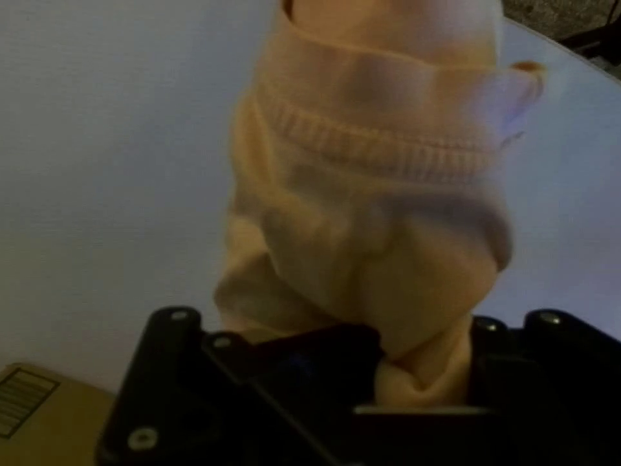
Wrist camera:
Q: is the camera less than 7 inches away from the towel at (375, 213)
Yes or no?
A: Yes
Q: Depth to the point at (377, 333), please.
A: Estimated at 5.2 inches.
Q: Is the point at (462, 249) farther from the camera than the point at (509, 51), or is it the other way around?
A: The point at (509, 51) sits farther back.
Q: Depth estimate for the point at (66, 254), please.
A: 15.0 inches or so.
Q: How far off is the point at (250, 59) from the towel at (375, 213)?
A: About 10.6 inches, straight-line.
